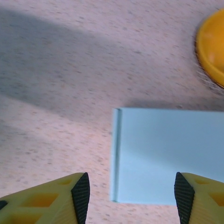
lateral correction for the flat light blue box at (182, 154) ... Right.
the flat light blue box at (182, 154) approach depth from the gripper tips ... 8.9 cm.
